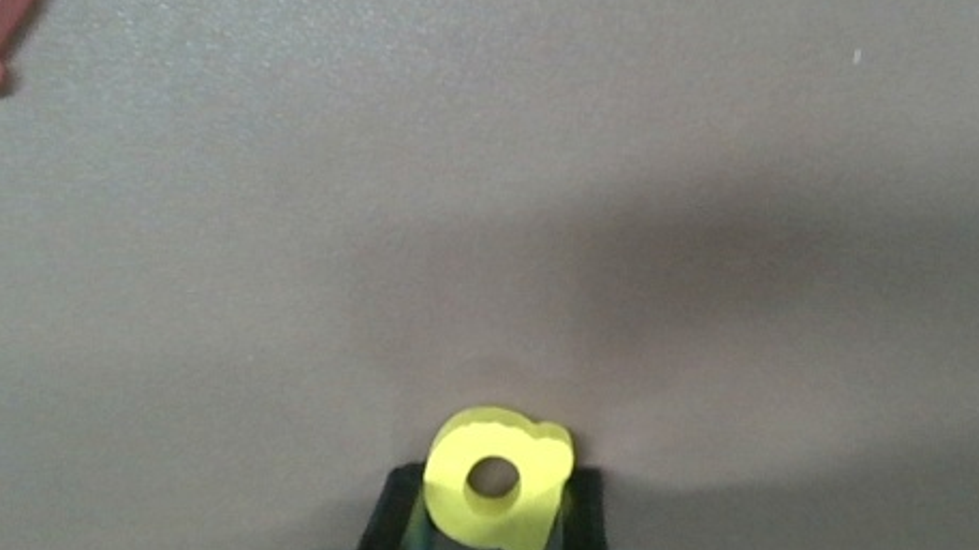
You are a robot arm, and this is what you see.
**Question:** 0.011m of clearance, enough for the yellow looped letter?
a: Yes
b: No
**Answer:** b: No

